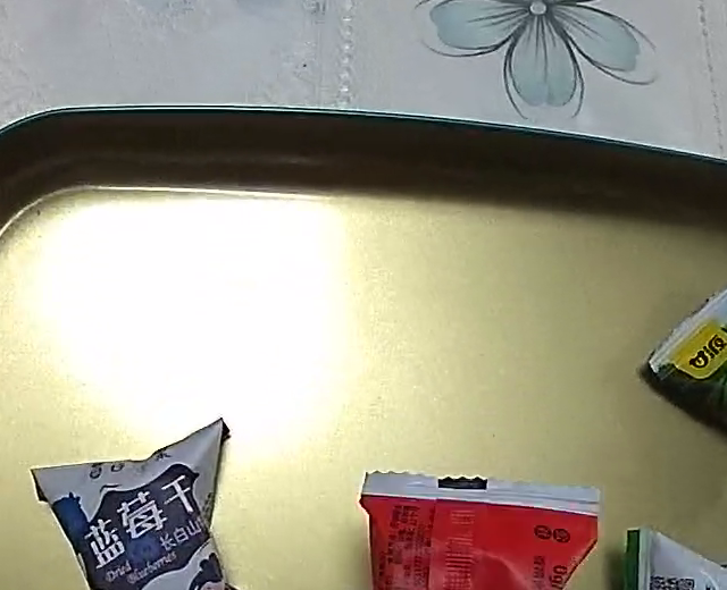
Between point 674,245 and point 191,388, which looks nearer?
point 191,388

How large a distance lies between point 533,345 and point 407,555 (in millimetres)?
99

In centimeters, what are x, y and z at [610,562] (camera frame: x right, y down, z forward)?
(6.9, 7.5, 22.3)

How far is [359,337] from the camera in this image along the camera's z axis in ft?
0.763

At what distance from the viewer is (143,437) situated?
0.717ft

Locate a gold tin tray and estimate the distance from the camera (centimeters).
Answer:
(347, 184), 24.2 centimeters

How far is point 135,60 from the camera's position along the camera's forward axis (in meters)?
0.254

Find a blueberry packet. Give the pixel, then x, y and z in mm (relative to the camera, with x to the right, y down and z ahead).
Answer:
(153,558), at (-50, 59, 186)

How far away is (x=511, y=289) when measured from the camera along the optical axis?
9.50 inches

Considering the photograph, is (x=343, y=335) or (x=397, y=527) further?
(x=343, y=335)

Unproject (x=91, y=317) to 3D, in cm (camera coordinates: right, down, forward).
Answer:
(-7.5, 0.4, 22.5)

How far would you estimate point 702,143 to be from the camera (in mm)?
271

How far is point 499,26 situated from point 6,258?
17.0 cm

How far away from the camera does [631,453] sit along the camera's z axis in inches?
9.17

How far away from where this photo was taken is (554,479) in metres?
0.228

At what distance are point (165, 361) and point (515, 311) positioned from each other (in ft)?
0.323

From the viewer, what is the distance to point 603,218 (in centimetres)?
25.0

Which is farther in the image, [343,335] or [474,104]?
[474,104]
